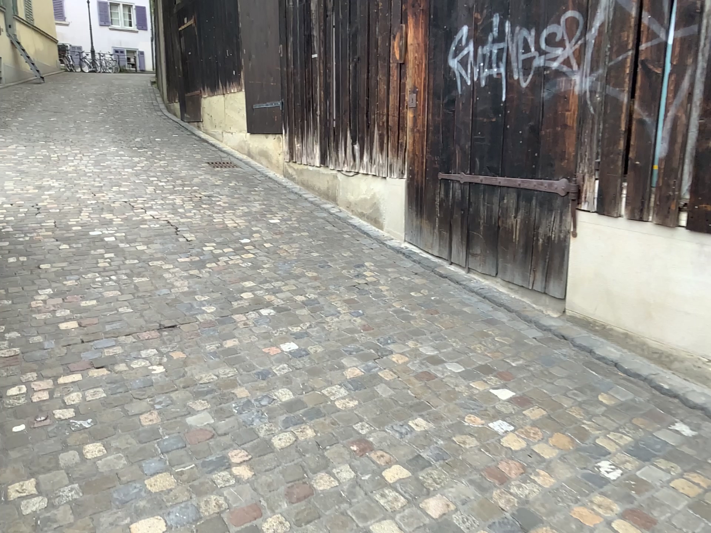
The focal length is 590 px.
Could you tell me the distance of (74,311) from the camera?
11.4 ft

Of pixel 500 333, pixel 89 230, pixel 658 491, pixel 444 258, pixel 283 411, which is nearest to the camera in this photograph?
pixel 658 491

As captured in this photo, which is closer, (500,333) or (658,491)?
(658,491)

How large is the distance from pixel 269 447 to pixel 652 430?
5.26 feet

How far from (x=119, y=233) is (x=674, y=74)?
4.16 metres

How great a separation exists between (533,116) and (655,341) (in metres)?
1.46

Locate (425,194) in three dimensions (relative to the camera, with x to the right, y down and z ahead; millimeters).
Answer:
(599, -577, 4707)

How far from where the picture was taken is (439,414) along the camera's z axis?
2578 mm

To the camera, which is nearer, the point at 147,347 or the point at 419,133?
the point at 147,347

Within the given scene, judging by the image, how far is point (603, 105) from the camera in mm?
3084

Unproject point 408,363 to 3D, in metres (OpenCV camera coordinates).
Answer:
(0.30, 0.49, 3.02)

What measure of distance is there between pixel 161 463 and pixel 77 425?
464 mm

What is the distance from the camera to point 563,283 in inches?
138

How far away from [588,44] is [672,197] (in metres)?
0.94

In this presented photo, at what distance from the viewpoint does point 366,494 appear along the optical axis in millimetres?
2070

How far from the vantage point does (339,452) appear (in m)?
2.29

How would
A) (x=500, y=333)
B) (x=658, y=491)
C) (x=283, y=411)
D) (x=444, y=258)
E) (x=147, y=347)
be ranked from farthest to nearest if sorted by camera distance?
(x=444, y=258)
(x=500, y=333)
(x=147, y=347)
(x=283, y=411)
(x=658, y=491)

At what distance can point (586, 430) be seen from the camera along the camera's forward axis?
8.13ft

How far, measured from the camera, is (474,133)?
13.3 ft

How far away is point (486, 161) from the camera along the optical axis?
398 cm

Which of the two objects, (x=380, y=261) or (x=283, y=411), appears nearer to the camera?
(x=283, y=411)

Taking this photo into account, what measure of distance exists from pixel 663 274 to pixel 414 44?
270cm

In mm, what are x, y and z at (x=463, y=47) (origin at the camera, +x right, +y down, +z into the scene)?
(786, -1511, 4070)
